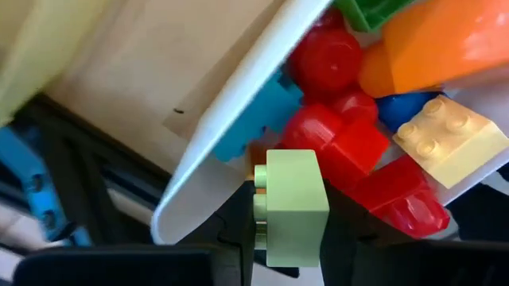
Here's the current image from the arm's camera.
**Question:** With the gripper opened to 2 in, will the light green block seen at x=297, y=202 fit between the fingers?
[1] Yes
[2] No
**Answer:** 1

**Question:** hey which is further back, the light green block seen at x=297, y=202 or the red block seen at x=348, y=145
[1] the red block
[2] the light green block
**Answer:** 1

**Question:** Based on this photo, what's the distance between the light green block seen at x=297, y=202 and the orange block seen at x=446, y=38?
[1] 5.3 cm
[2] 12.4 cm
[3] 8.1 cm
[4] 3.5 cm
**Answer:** 3

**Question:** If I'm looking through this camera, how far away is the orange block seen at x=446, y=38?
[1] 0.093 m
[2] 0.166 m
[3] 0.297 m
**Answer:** 1

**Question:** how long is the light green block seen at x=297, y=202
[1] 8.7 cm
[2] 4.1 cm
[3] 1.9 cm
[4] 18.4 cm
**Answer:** 2

